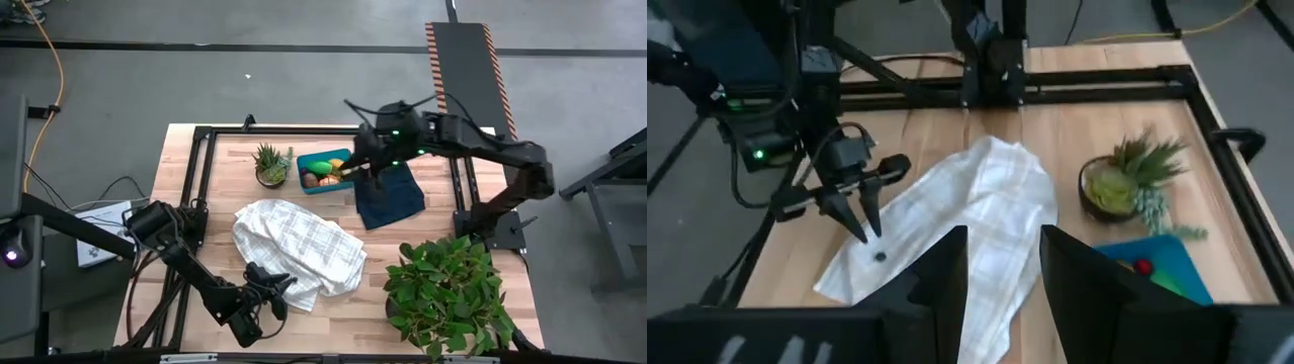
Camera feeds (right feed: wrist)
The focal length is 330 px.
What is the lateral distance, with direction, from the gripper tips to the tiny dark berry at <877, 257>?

6.2 inches to the left

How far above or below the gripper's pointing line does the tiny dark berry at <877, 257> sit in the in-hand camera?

8.5 inches down

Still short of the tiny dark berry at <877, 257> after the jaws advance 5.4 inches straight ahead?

Yes

